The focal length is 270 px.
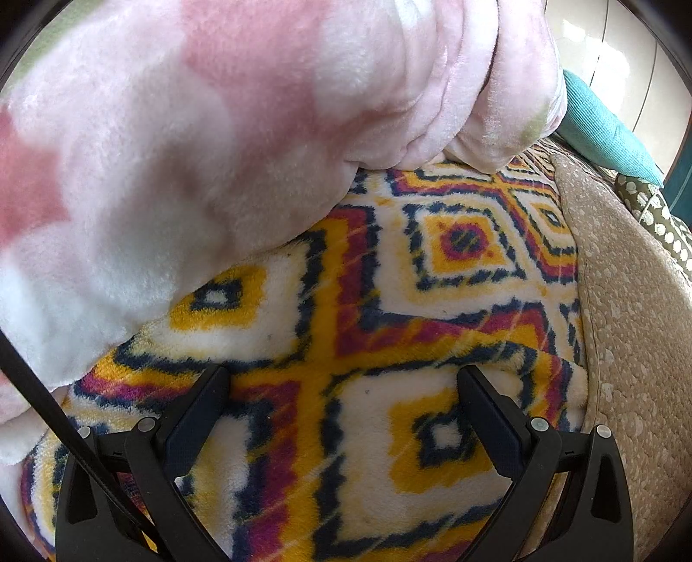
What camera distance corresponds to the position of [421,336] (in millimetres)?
108

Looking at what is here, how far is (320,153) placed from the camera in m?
0.08

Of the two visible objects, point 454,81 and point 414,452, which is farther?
point 454,81

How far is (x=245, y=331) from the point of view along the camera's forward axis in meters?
0.10

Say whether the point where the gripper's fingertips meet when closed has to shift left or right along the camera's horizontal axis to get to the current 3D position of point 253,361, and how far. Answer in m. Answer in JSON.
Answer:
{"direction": "left", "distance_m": 0.036}

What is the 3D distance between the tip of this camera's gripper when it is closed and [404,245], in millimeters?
69

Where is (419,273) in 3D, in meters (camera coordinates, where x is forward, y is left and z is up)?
(0.132, -0.038, 0.009)

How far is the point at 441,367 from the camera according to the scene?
103mm

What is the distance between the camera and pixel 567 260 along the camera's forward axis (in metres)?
0.16

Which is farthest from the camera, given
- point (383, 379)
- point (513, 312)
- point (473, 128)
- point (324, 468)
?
point (473, 128)

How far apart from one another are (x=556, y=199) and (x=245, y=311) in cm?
33.5

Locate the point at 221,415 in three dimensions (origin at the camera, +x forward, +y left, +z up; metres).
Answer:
(0.085, 0.046, -0.047)

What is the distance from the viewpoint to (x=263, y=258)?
0.13 m

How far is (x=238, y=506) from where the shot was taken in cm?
6.5

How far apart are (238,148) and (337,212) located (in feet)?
0.34

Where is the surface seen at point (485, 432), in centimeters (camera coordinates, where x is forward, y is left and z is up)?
(7.5, -5.0, -5.0)

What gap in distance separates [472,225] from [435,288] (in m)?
0.07

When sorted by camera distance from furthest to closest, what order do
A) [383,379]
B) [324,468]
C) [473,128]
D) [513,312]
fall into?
[473,128], [513,312], [383,379], [324,468]

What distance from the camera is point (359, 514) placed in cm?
6.8

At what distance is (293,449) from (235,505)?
3.2 centimetres

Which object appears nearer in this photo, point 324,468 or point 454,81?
point 324,468

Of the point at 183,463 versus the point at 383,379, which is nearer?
the point at 183,463

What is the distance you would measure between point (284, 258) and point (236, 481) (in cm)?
10.3

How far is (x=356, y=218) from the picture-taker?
15.3cm

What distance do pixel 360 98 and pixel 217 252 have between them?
6.9cm

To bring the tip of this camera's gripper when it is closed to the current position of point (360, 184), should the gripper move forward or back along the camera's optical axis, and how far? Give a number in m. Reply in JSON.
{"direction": "forward", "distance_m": 0.045}

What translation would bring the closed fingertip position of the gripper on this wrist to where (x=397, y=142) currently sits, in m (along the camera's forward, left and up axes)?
(0.012, -0.033, 0.125)
